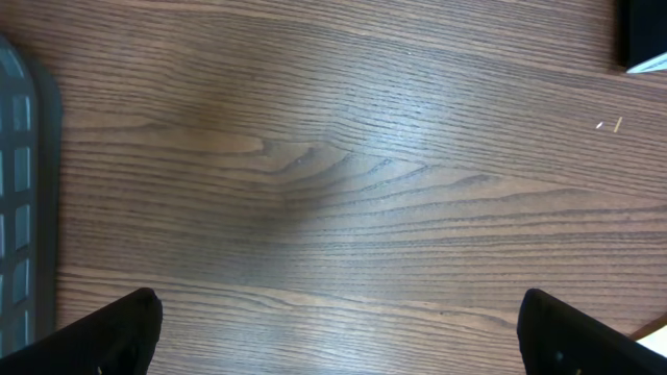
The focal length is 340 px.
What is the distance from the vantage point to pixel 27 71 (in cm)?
20.8

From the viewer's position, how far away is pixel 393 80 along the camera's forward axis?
10.31 inches

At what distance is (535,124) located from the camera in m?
0.277

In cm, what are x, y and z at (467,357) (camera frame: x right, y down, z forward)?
(12.3, 15.7, 31.1)

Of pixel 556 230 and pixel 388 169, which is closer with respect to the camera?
pixel 388 169

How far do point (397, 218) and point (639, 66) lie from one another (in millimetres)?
212

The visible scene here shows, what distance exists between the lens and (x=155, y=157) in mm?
258

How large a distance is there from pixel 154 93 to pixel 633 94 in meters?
0.383

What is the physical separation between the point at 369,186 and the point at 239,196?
0.104m

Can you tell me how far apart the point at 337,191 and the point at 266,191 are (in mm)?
56

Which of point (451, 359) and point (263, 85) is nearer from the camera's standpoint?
point (263, 85)

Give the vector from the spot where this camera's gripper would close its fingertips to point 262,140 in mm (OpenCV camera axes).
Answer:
(-55, -71, 167)

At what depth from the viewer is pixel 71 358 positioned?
0.214ft

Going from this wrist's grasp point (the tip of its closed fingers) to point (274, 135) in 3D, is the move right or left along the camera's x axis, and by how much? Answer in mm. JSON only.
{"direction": "left", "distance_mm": 45}

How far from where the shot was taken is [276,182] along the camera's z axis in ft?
0.882

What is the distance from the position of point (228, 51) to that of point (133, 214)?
146 mm

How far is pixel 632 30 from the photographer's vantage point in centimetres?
25.5

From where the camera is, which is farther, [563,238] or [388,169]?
[563,238]

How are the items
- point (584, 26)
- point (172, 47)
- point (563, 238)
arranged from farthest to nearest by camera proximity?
point (563, 238), point (584, 26), point (172, 47)

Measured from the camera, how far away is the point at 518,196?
28.7 centimetres

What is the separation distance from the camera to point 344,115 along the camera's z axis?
0.264m

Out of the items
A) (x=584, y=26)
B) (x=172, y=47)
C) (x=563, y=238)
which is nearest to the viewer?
(x=172, y=47)

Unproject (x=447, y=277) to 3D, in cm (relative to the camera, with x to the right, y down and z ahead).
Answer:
(9.8, 7.8, 29.5)

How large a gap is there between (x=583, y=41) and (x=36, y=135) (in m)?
0.403

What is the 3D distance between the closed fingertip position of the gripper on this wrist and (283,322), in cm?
21.5

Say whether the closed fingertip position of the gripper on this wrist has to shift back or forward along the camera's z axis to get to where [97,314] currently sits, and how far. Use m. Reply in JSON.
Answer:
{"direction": "back", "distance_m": 0.020}

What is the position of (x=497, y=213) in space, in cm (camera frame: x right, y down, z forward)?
(13.9, 2.1, 28.8)
